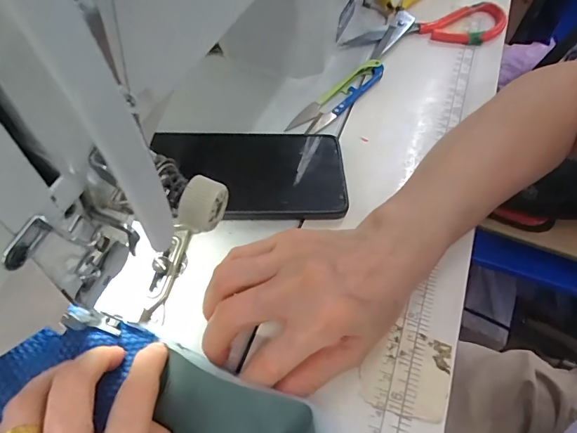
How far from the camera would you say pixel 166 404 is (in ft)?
0.720

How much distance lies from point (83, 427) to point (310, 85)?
315mm

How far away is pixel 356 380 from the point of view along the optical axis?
24.3 cm

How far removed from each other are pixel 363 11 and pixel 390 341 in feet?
1.183

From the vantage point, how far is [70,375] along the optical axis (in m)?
0.193

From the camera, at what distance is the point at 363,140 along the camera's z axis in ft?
1.128

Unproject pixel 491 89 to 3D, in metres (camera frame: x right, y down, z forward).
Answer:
(0.198, -0.124, 0.394)

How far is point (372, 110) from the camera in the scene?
358 millimetres

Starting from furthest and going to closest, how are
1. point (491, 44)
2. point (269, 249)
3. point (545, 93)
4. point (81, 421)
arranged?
point (491, 44) → point (545, 93) → point (269, 249) → point (81, 421)

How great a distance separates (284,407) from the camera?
8.27 inches

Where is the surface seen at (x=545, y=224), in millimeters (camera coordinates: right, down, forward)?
(368, 12, 579)

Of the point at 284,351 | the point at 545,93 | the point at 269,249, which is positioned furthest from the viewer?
the point at 545,93

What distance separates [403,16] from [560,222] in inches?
14.58

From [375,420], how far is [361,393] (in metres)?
0.016

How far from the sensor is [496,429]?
1.245 feet

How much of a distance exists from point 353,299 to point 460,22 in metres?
0.391

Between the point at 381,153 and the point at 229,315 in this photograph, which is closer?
the point at 229,315

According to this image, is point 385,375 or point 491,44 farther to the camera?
point 491,44

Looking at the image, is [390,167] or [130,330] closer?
[130,330]

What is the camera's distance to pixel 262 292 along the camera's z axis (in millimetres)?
213

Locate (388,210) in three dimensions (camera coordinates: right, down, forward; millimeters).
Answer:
(65, -4, 264)

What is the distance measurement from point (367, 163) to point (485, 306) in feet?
1.719

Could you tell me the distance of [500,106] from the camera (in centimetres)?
31.7
